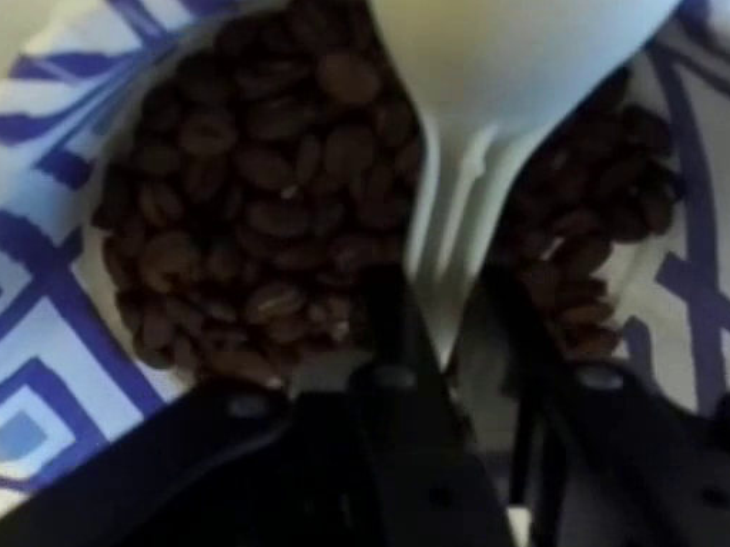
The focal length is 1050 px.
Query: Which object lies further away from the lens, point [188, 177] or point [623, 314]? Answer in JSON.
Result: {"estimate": "point [623, 314]"}
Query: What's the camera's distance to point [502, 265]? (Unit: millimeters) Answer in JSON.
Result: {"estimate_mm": 171}
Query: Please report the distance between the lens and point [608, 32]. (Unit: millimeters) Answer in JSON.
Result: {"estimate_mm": 126}
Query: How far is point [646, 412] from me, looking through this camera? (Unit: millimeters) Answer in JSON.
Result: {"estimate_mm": 126}
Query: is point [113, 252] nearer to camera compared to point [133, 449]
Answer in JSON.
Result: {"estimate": false}
